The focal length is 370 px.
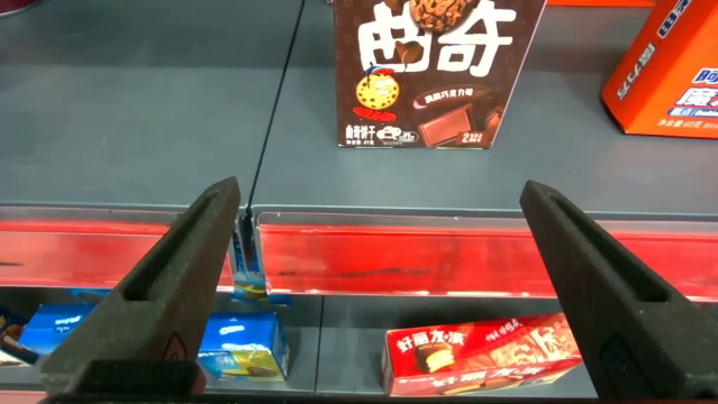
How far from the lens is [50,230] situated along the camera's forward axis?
184 mm

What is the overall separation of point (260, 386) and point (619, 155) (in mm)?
471

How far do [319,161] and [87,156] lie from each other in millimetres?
136

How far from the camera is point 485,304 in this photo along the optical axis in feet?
1.716

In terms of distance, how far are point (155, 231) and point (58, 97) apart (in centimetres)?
14.7

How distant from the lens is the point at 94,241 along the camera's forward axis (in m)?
0.188

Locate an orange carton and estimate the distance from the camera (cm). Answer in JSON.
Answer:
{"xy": [667, 67], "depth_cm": 18.7}

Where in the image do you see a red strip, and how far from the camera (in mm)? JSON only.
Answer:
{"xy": [448, 258], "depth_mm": 188}

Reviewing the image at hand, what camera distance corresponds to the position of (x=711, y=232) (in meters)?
0.179

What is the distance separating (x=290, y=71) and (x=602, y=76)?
0.218 metres

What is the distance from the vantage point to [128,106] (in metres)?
0.239

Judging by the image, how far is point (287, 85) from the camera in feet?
0.816

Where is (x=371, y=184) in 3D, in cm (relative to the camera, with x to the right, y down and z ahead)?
(0.6, -0.9, 19.4)

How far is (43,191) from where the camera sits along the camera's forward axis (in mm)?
193

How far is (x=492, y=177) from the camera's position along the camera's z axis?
197 mm

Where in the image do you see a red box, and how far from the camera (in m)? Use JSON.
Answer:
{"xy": [482, 348], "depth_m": 0.420}

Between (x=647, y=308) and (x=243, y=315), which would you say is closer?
(x=647, y=308)

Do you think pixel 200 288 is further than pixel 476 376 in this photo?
No

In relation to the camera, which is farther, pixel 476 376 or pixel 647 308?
pixel 476 376

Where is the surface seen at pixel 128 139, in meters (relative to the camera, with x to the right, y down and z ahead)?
(-0.138, -0.037, 0.218)
